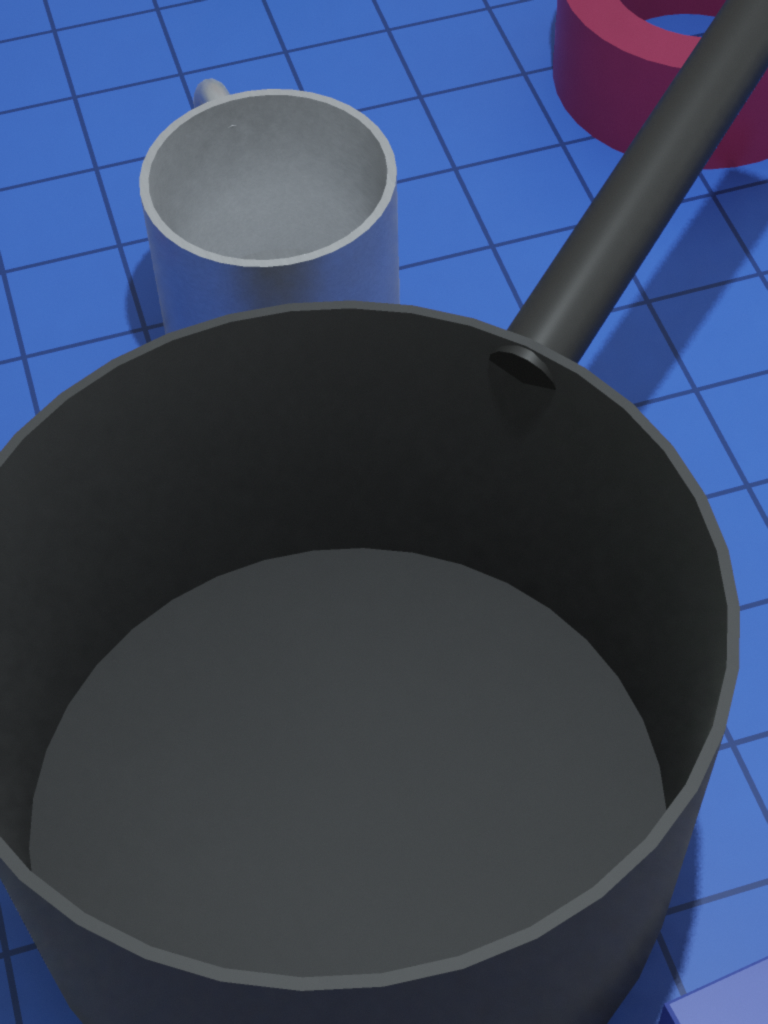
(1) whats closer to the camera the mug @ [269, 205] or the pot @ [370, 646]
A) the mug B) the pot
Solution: B
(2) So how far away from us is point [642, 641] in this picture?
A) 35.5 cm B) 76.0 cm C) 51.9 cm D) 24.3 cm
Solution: C
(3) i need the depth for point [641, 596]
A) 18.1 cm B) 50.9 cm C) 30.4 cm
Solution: B
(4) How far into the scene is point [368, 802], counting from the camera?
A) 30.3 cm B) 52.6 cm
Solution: B
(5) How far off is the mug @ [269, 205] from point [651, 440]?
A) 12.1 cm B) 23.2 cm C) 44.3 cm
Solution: B
